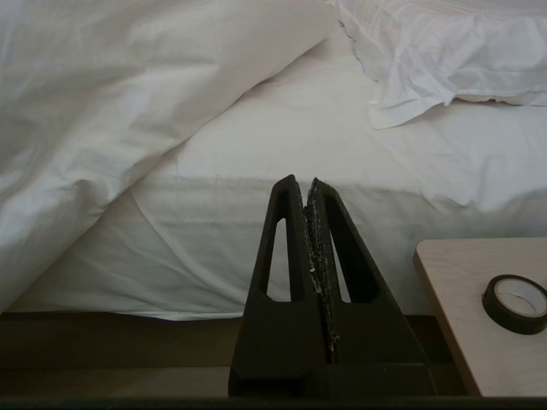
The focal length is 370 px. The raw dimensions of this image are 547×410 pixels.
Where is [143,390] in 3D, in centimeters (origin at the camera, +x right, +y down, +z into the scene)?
(-27.0, 38.8, 77.2)

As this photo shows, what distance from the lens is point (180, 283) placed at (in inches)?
19.98

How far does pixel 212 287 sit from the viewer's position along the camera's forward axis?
0.506m

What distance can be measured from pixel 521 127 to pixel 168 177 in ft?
1.479

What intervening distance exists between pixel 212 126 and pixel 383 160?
22.4 centimetres

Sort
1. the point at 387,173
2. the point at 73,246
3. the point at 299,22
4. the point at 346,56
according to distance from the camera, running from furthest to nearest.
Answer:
the point at 346,56
the point at 299,22
the point at 73,246
the point at 387,173

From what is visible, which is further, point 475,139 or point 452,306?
point 475,139

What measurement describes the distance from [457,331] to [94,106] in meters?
0.448

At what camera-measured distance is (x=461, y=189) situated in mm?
423

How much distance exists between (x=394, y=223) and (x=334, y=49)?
46.5 cm

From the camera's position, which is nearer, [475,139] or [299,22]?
[475,139]

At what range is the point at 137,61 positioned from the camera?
1.505ft

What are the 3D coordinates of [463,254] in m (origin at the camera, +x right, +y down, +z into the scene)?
(0.207, 0.054, 0.399)

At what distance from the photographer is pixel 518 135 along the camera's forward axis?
1.506 feet

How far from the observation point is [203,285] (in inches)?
19.91

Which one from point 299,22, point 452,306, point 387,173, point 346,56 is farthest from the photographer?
point 346,56

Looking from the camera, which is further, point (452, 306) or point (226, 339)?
point (226, 339)

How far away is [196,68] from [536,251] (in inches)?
18.81

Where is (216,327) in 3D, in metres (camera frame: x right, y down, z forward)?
(-0.108, 0.232, 0.701)

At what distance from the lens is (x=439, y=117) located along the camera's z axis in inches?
19.03

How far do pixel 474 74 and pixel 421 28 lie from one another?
0.100 metres

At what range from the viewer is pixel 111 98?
442 millimetres

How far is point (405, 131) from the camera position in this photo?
0.465 metres
